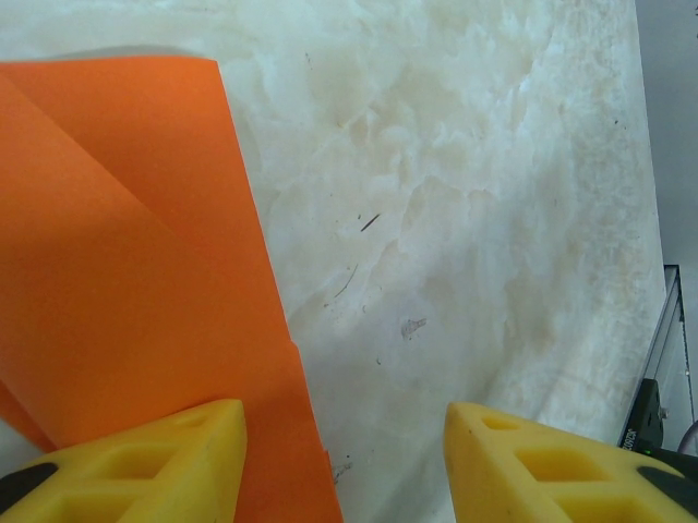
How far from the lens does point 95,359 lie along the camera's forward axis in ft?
0.258

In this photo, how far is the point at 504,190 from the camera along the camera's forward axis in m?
0.199

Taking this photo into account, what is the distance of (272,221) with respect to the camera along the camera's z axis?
0.108m

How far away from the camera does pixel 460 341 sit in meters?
0.171

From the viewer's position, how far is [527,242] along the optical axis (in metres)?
0.216

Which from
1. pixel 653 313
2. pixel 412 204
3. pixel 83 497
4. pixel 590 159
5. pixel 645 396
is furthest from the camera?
pixel 653 313

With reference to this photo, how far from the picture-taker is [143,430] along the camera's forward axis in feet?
0.245

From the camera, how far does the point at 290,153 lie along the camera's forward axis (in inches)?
4.43

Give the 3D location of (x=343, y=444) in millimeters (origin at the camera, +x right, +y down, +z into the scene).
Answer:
(0, 52, 124)

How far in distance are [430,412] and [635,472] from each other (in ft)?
0.319

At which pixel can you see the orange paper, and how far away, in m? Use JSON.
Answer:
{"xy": [132, 274], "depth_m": 0.083}

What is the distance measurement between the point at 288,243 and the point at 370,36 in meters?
0.075

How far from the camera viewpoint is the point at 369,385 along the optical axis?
13.3cm

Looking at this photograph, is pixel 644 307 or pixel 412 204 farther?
pixel 644 307

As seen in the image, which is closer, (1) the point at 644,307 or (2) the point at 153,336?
(2) the point at 153,336

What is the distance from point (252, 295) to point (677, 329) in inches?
24.32

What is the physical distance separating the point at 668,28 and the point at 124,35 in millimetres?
544

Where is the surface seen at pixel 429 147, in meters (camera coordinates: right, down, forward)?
(0.032, -0.043, 0.157)
